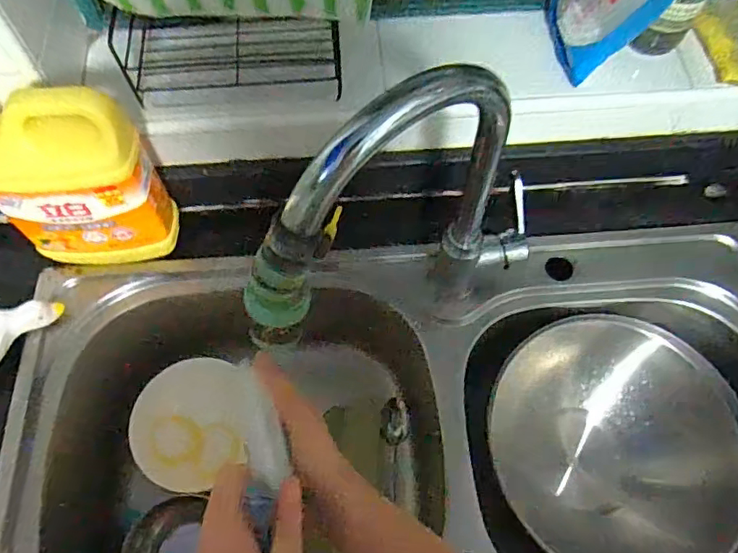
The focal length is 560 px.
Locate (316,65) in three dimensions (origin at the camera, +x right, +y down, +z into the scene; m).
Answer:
(-0.053, -0.214, 0.572)

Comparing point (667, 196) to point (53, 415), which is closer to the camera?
point (53, 415)

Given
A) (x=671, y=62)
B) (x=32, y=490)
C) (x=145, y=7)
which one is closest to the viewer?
(x=145, y=7)

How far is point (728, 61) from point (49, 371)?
79.0cm

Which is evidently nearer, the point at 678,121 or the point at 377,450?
the point at 678,121

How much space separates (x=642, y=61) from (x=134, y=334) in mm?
643

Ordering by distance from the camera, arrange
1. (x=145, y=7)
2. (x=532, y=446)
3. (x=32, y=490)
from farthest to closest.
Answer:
1. (x=532, y=446)
2. (x=32, y=490)
3. (x=145, y=7)

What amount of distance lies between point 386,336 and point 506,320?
16.5 cm

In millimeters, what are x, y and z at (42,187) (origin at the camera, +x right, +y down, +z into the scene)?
(-293, -80, 506)

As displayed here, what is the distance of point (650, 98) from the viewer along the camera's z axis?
62.9 cm

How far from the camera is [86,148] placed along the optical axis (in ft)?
1.58

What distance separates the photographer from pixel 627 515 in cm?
64.0

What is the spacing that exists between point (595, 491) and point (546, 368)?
0.17 m

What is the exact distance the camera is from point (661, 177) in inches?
27.58

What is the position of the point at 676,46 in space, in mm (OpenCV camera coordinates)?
(335, -250, 613)

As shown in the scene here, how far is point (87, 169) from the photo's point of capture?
496mm

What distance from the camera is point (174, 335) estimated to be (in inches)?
26.26

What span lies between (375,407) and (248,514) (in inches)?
15.83

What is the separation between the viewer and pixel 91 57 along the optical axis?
0.60 m

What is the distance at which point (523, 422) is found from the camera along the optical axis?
26.26 inches

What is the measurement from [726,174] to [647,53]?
0.627ft

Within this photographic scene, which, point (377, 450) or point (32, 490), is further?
point (377, 450)

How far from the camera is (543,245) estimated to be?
656 millimetres
